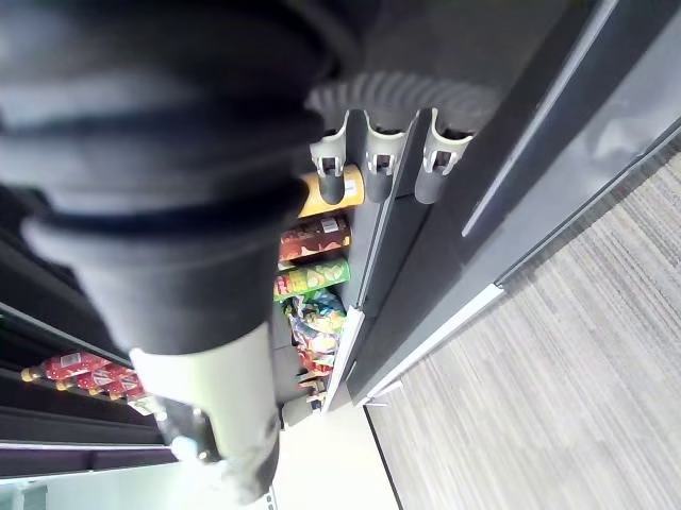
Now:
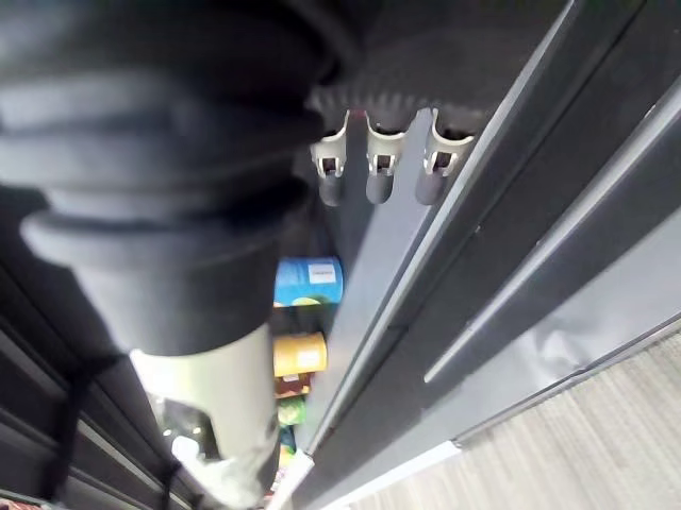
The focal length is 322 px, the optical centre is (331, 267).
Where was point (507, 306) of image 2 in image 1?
[551, 117]
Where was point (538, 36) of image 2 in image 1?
on the gripper
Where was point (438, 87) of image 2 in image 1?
on the gripper
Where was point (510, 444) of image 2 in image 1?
[553, 278]
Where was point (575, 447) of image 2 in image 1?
[625, 260]
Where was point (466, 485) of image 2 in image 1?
[509, 330]
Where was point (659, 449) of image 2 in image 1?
out of view
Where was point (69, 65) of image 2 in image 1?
on the gripper
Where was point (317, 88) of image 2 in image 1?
on the gripper
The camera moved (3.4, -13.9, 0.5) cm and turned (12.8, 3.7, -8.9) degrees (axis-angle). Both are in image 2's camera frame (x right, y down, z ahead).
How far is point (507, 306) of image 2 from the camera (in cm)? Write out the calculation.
In image 1: (551, 117)
Lens distortion: small
Corrected for the turn = (551, 117) rotated by (-12.8, -3.7, 8.9) degrees = (523, 231)
Parallax in y = 231 - 306 = -75 px
Pixels from centre = 231 - 267 = -36 px
Depth = (focal length * move down - pixels from centre * move ahead) / parallax = (322 * (-13.9) - (-36) * 0.5) / (-75) = (-4475.8 - (-18)) / (-75) = -4457.8 / (-75) = 59.4 cm
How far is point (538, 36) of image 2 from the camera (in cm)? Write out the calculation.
In image 1: it moves with the camera, so can't triangulate
Depth by eye ~ 6.3 cm
